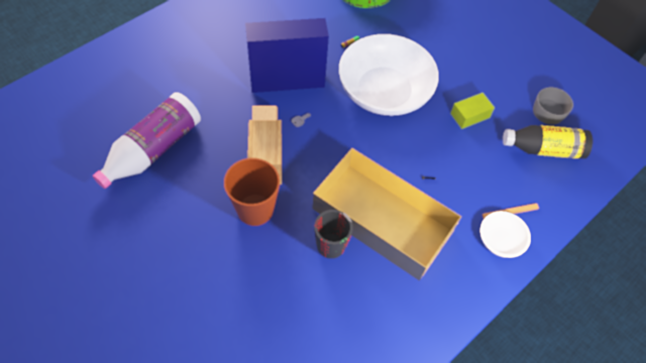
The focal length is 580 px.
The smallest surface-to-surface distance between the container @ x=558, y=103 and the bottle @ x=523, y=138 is 30 mm.
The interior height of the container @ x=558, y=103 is 32 mm.
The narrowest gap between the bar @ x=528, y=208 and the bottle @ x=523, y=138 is 100 mm.
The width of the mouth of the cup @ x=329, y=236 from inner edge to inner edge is 54 mm.
